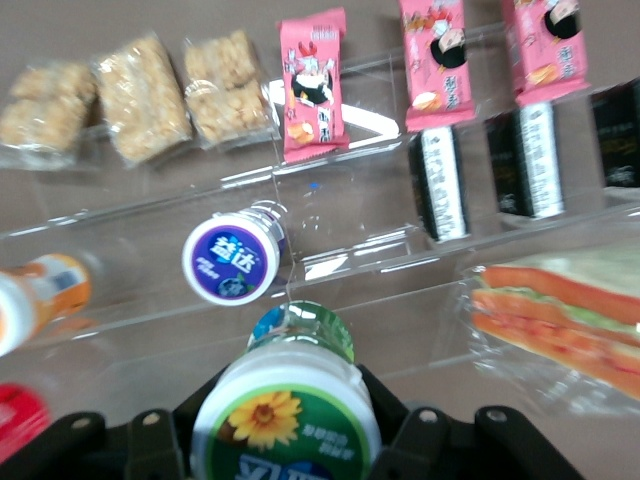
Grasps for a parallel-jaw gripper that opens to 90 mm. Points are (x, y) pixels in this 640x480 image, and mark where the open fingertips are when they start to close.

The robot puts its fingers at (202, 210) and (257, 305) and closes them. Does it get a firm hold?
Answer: Yes

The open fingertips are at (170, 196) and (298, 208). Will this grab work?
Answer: No

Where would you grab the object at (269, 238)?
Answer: [[204, 207], [275, 299]]

